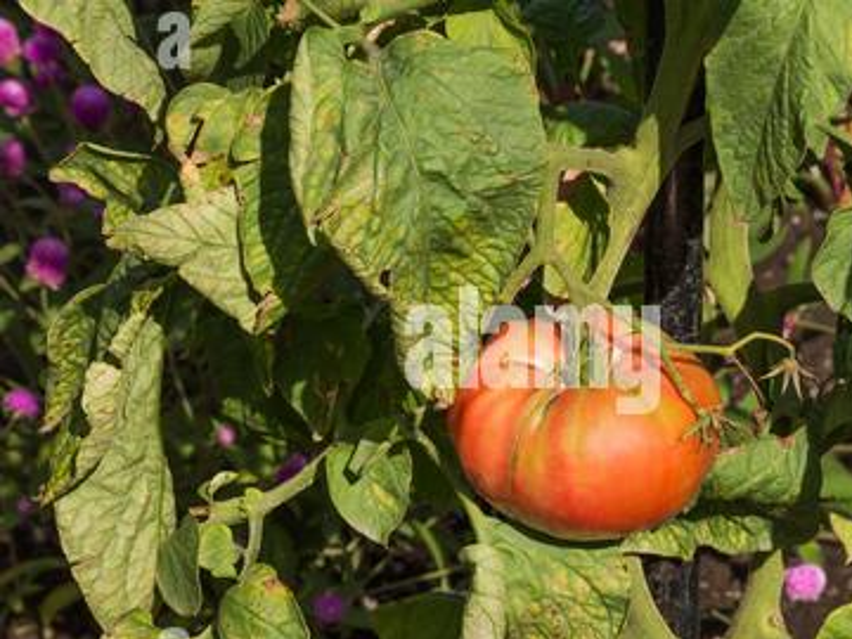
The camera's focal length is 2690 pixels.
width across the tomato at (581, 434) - 10.1 cm.
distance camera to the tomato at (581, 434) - 99.9 cm.
